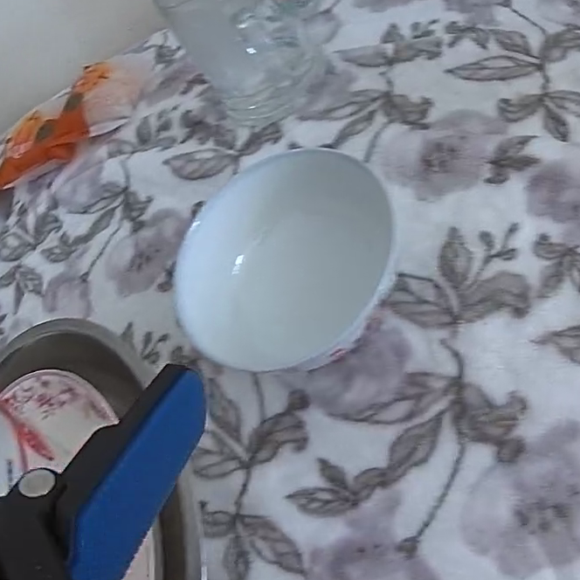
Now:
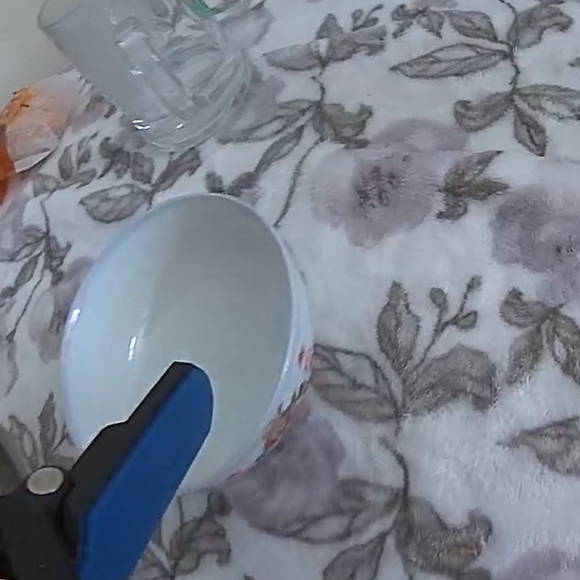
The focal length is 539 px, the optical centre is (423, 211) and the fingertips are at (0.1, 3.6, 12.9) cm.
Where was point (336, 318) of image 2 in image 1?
[405, 252]
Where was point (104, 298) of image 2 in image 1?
[218, 224]
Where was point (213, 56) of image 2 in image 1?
[293, 49]
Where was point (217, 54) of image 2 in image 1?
[297, 48]
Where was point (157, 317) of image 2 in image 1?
[260, 245]
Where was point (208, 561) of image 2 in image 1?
[285, 450]
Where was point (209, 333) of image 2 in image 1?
[308, 257]
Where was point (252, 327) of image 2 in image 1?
[346, 251]
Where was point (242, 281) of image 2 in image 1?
[347, 216]
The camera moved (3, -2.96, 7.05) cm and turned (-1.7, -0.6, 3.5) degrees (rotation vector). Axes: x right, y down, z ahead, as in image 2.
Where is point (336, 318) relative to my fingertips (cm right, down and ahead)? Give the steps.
In image 1: (405, 252)
Lens distortion: small
Without the rotation = (405, 252) rotated by (1.7, 0.6, -3.5) degrees = (413, 237)
Parallax in y = 237 - 318 = -81 px
Pixels from centre = 237 - 211 = 26 px
Depth = (focal length × move down - pixels from centre × move ahead) / parallax = (539 × (-2.96) - 26 × 7.05) / (-81) = (-1595.44 - 183.3) / (-81) = -1778.74 / (-81) = 22.0 cm
Right of the camera ≈ -3.7 cm
Down from the camera ≈ 4.5 cm
Offset = (right, down, depth) - fingertips = (-3.7, 4.5, 22.0) - (0.1, 3.6, 12.9) = (-3.8, 0.9, 9.1) cm
Is that point where the fingertips would close? no
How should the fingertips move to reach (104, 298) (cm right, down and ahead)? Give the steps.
In image 1: (218, 224)
Lens distortion: too large to triangulate
Depth by eye ≈ 19.6 cm
Right of the camera ≈ -13.5 cm
Down from the camera ≈ 3.6 cm
Offset = (right, down, depth) - fingertips = (-13.5, 3.6, 19.6) - (0.1, 3.6, 12.9) = (-13.6, 0.0, 6.7) cm
Is that point where the fingertips would close? no
